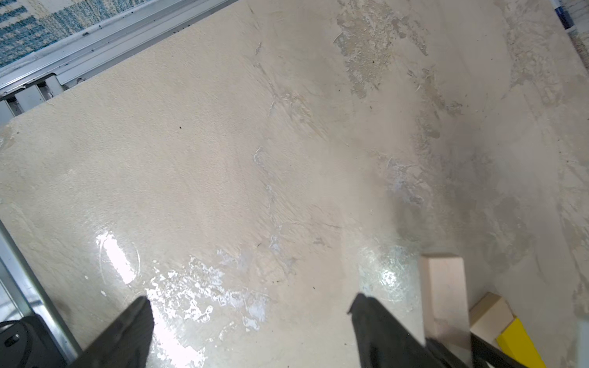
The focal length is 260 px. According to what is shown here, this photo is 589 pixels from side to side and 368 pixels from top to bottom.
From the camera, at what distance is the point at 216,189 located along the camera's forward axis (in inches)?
10.21

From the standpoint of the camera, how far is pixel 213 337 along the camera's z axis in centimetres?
25.7

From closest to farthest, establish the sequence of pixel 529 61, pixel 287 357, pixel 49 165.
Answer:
pixel 49 165
pixel 287 357
pixel 529 61

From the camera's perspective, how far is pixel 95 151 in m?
0.223

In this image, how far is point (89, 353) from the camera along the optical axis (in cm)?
6.6

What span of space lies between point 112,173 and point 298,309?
0.225 m

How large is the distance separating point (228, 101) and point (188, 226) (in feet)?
0.413

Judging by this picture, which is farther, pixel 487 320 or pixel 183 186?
pixel 487 320

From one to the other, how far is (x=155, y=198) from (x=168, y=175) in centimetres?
2.4

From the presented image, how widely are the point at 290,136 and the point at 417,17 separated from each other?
0.226 meters

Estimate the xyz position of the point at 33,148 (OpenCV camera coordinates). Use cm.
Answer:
(-23.5, -2.9, 20.7)

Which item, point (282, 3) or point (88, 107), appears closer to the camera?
point (88, 107)

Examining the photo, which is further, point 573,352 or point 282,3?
point 573,352

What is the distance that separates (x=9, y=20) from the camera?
199mm

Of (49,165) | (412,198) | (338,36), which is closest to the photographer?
(49,165)

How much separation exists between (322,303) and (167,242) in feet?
0.559

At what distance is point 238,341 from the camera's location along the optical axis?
0.265 metres

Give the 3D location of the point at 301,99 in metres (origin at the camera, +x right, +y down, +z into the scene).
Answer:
(0.006, -0.089, 0.291)

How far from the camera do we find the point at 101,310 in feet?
0.737

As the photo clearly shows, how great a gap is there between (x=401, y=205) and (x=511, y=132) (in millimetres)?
190

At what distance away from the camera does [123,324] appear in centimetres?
7.6

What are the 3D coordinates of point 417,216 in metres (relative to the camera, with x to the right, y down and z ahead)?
(0.141, 0.034, 0.333)

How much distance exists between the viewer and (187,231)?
9.84 inches
